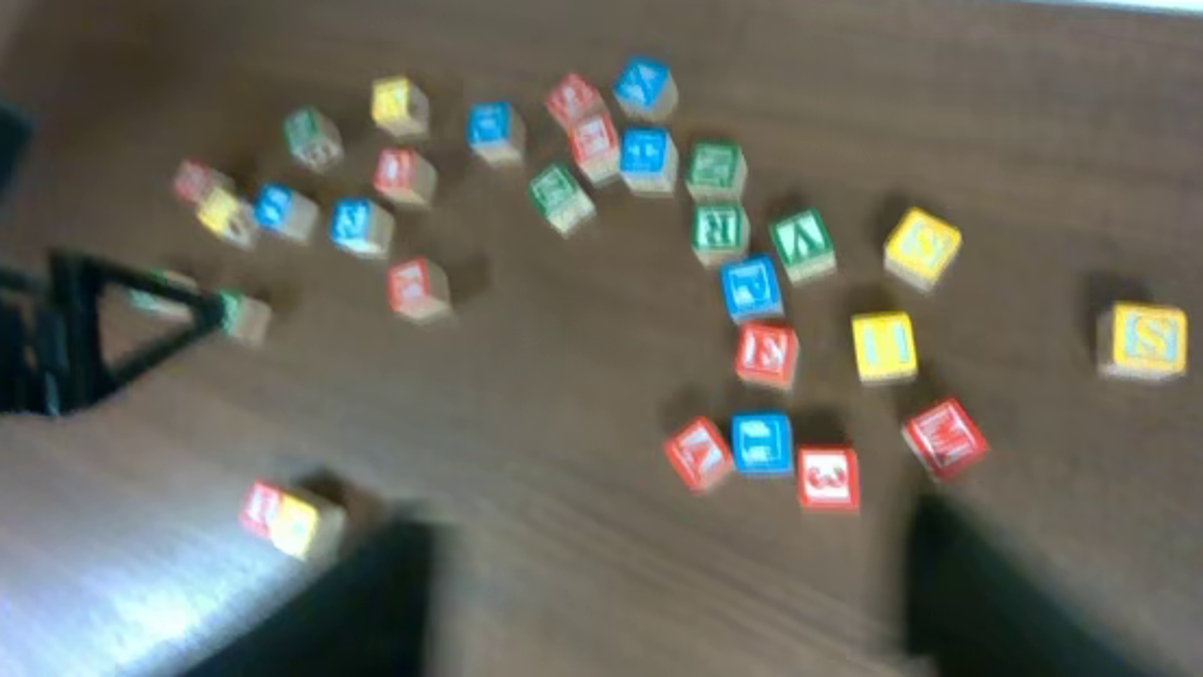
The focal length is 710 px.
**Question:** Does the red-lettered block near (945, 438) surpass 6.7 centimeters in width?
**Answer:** no

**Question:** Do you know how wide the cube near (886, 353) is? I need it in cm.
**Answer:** roughly 3 centimeters

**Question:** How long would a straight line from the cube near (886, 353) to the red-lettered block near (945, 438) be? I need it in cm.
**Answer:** Just about 5 centimeters.

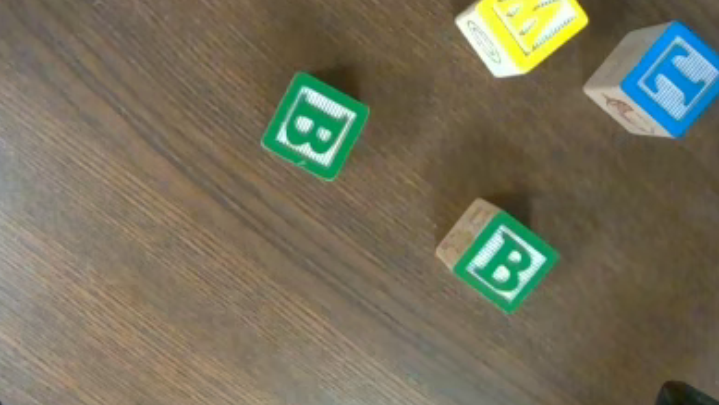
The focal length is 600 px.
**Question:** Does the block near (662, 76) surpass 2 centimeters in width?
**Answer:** yes

